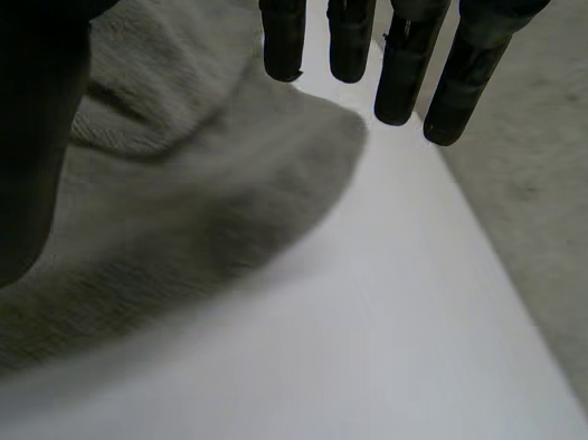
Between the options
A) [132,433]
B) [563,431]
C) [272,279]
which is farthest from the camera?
[563,431]

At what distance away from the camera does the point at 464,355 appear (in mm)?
494

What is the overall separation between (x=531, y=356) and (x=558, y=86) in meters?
0.338

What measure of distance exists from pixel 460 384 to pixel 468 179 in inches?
11.61

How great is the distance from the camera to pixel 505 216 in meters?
0.614

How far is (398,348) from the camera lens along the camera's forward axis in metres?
0.439

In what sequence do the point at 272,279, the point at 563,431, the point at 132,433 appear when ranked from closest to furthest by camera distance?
the point at 132,433 < the point at 272,279 < the point at 563,431

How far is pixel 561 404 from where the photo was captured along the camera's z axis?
0.558m

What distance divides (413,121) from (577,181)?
0.713ft

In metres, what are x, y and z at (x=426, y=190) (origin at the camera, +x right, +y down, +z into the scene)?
(0.171, -0.038, 0.587)

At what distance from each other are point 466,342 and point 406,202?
0.175m

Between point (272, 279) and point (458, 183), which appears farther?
point (458, 183)

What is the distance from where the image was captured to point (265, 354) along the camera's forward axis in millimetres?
351

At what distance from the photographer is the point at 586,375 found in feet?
1.878

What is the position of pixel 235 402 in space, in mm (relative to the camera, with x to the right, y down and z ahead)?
(-43, 134, 317)

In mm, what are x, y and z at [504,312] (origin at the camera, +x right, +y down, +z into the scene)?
(267, 118, 573)

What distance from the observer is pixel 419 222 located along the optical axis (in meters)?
0.548

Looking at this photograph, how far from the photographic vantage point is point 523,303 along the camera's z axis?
0.607 m

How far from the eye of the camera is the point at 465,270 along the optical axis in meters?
0.561

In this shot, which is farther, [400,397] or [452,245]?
[452,245]

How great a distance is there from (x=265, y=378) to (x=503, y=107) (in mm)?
483

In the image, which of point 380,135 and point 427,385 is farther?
point 380,135

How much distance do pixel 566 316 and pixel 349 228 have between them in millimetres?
333
